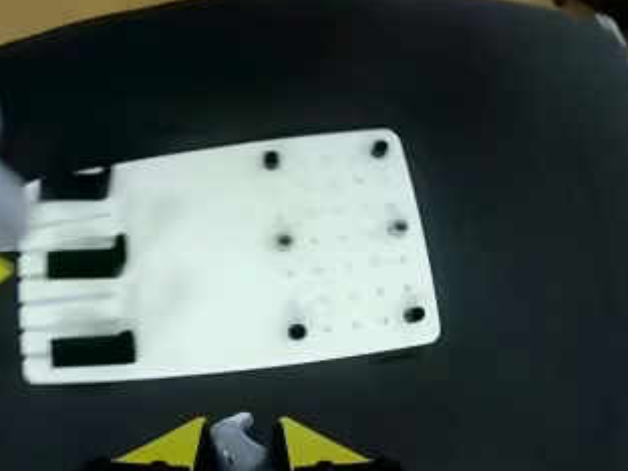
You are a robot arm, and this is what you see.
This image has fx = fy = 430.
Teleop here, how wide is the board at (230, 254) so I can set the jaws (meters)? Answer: Around 0.158 meters, I'd say.
